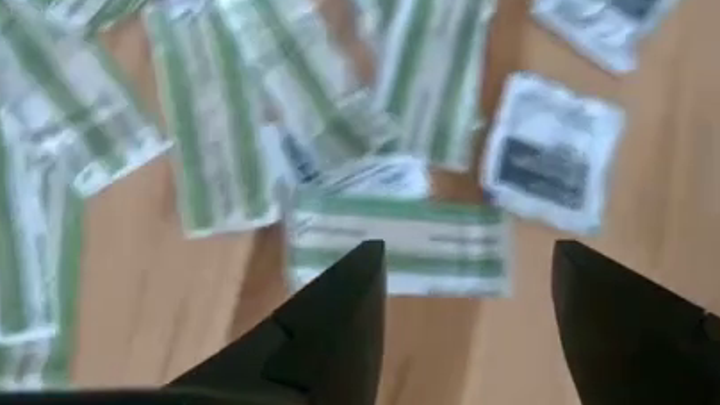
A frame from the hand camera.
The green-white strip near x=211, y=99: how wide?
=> 33 millimetres or so.
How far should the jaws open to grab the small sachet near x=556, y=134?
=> About 53 millimetres across.
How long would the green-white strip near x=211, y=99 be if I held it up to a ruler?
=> 81 millimetres end to end.
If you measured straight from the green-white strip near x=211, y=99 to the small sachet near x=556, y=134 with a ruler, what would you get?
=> Roughly 134 millimetres.
